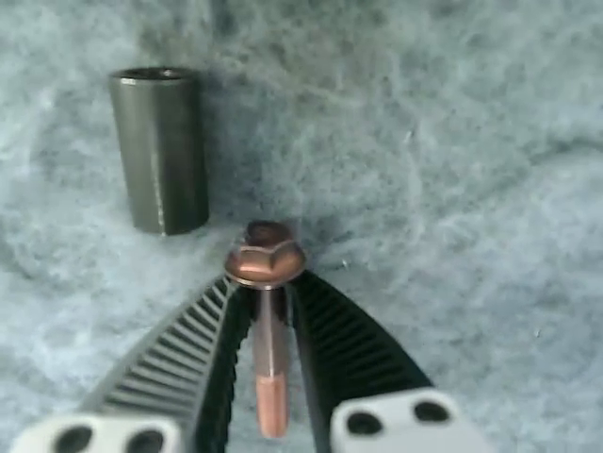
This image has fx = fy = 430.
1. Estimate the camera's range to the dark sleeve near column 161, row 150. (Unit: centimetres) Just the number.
9
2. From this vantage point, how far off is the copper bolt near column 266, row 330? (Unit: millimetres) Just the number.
116
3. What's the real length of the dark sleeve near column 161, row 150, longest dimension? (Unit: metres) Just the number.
0.03
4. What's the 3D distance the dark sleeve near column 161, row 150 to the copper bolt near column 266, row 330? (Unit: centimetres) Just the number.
6
